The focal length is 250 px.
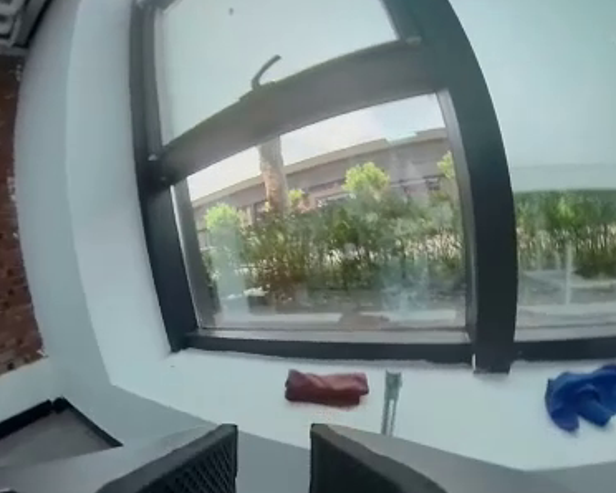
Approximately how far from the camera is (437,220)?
54.0cm

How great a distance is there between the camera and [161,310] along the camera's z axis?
0.755 metres

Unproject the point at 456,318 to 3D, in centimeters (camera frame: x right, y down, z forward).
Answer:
(35.0, 15.4, 53.3)

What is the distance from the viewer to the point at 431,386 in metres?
0.401

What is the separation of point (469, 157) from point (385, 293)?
0.342 m

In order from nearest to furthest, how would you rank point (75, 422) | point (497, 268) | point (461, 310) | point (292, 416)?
point (292, 416) < point (497, 268) < point (461, 310) < point (75, 422)

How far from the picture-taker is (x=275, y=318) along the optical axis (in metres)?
0.721

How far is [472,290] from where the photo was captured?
1.508 ft

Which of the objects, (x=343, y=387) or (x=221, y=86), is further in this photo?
(x=221, y=86)

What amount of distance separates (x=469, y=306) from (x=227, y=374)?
59.4 cm

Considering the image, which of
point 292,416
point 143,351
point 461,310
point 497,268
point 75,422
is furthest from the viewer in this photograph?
point 75,422

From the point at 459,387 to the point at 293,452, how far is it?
1.041ft

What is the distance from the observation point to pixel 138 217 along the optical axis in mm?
745

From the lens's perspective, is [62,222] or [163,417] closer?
[163,417]

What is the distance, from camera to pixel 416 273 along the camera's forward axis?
0.566m

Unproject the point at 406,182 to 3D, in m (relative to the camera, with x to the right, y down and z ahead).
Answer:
(0.220, -0.146, 0.561)

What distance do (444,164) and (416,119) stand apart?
11.6 cm

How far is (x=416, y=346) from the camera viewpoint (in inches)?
19.59

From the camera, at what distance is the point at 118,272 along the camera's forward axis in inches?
25.19

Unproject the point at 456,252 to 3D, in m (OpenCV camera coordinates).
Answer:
(0.328, 0.003, 0.528)

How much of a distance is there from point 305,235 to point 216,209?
320 mm

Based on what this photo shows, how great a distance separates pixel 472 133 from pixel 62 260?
3.693ft
